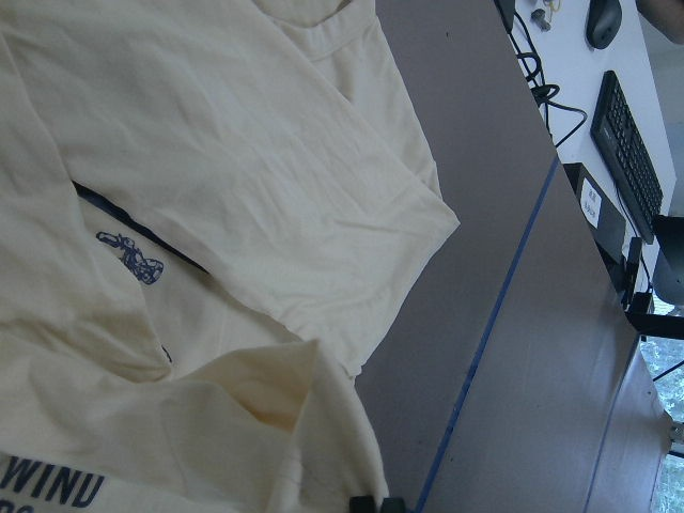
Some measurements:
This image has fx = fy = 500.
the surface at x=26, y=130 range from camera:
0.190 m
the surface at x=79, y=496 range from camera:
0.211 m
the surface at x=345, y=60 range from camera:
0.311 m
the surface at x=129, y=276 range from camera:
0.214 m
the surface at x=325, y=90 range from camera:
0.300 m
